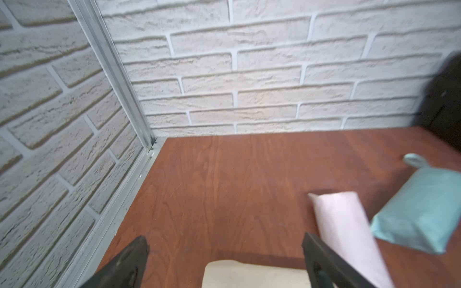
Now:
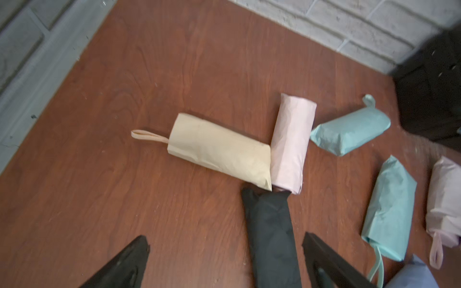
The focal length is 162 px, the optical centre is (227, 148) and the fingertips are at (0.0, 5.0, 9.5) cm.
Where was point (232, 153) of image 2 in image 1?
out of view
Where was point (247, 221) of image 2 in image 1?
out of view
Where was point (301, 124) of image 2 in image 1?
[351, 226]
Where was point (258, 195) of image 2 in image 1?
out of view
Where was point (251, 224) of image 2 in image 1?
out of view
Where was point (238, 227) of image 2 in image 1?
out of view
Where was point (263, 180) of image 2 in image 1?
out of view
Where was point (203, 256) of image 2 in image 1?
out of view
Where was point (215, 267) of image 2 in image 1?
out of view
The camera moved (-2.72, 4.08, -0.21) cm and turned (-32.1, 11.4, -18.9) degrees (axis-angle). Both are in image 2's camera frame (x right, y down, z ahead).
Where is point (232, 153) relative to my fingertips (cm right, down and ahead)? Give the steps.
Match in image 1: out of view, so can't triangulate
Depth by eye ~ 24.9 cm
Right of the camera = (x - centre x) * depth / focal length = (232 - 227) * 24.9 / 162 = 0.8 cm
Down from the camera = (y - centre y) * depth / focal length = (153 - 148) * 24.9 / 162 = 0.8 cm
Offset = (right, down, depth) - fingertips = (0.8, 0.8, 24.9) - (0.0, 5.0, 9.5) = (0.8, -4.2, 15.4) cm
Would closing now pinch that exact spot? no
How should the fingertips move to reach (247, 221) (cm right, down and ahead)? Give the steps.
Match in image 1: out of view, so can't triangulate
Depth by eye ~ 25.1 cm
Right of the camera ~ 3.2 cm
Down from the camera ~ 10.6 cm
Offset = (right, down, depth) - fingertips = (3.2, 10.6, 25.1) - (0.0, 5.0, 9.5) = (3.2, 5.6, 15.6) cm
Would closing now pinch that exact spot? no
